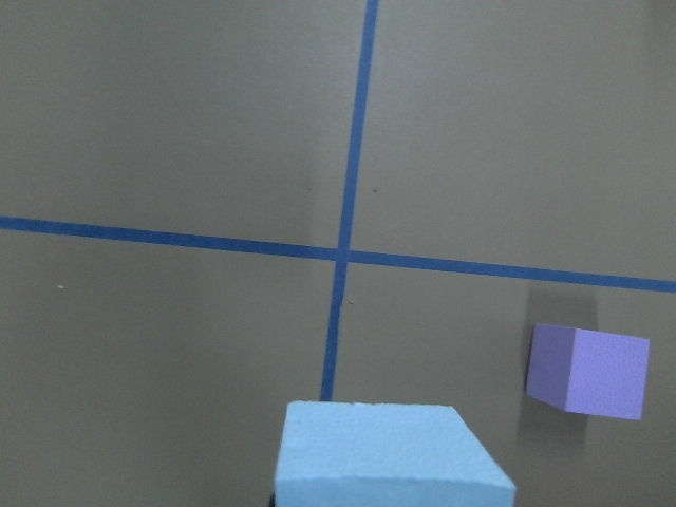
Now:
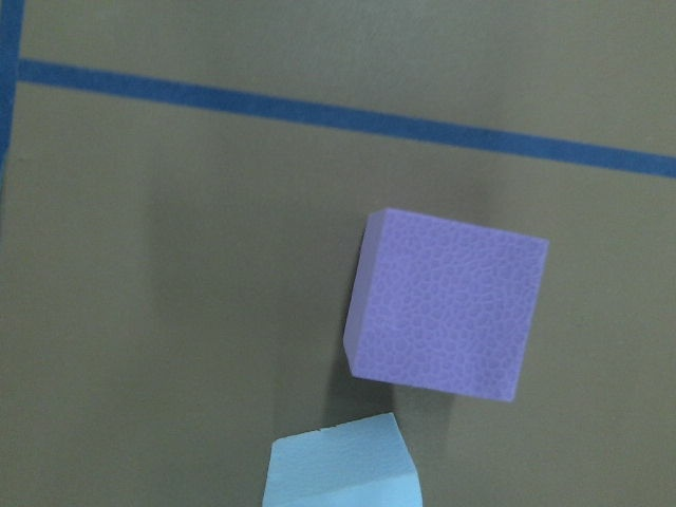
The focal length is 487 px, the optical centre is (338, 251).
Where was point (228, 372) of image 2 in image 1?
[465, 418]
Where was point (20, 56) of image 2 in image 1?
[350, 249]
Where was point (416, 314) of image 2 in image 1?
[593, 379]
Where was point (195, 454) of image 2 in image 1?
hidden
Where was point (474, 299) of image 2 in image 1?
[619, 370]
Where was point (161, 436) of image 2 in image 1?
hidden
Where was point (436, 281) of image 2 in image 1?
[601, 362]
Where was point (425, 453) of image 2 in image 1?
[575, 459]
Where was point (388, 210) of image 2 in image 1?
[575, 329]
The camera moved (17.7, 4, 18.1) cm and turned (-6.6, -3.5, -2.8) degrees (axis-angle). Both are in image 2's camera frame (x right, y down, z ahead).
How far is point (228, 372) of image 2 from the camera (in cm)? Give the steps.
In image 1: (465, 418)
Lens distortion: small
Without the rotation = (465, 418) rotated by (6.6, 3.5, 2.8) degrees = (486, 366)
Disparity in x = 486 - 228 = 258 px
Pixels from centre = 486 - 338 = 148 px
Depth = (focal length × move right - pixels from centre × move ahead) / disparity = (487 × 17.7 - 148 × 18.1) / 258 = (8619.9 - 2678.8) / 258 = 5941.1 / 258 = 23.0 cm
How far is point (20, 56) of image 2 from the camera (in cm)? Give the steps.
In image 1: (350, 249)
Lens distortion: small
Without the rotation = (350, 249) rotated by (6.6, 3.5, 2.8) degrees = (382, 194)
Disparity in x = 382 - 20 = 362 px
Pixels from centre = 382 - 338 = 44 px
Depth = (focal length × move right - pixels from centre × move ahead) / disparity = (487 × 17.7 - 44 × 18.1) / 362 = (8619.9 - 796.4) / 362 = 7823.5 / 362 = 21.6 cm
